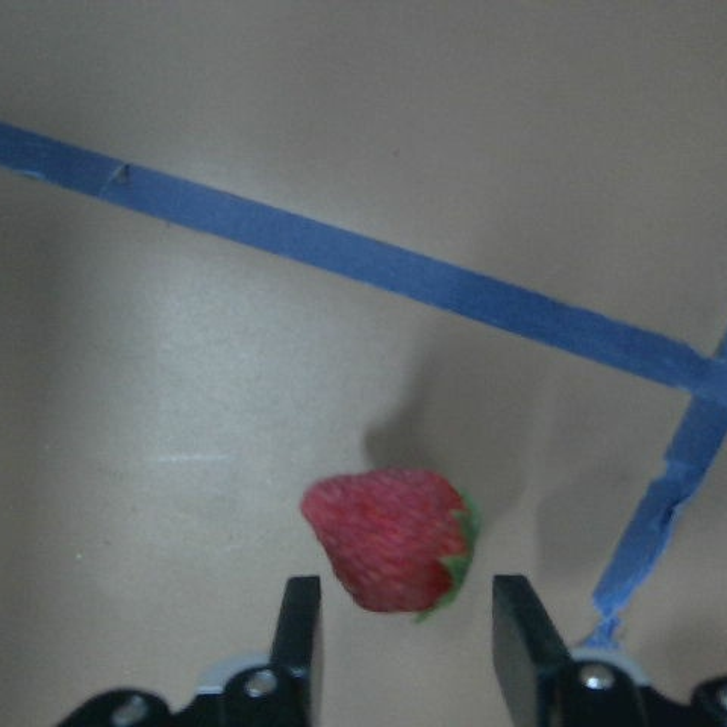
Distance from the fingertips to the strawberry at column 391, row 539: 2.8 cm.
